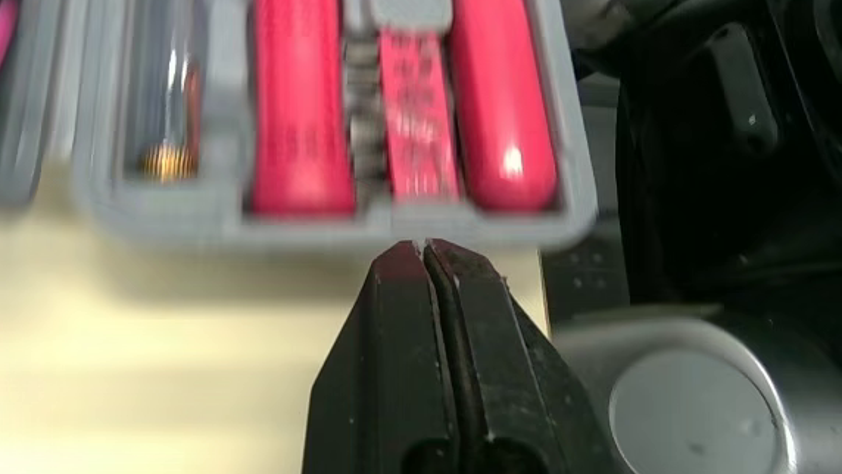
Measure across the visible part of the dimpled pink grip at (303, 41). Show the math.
Real size ≈ 2.0 cm
Endpoints: (256, 41), (339, 41)
Apparent size = 339 − 256 = 83 px
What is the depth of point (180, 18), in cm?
13.9
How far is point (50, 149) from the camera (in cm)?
11.8
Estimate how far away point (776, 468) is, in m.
0.20
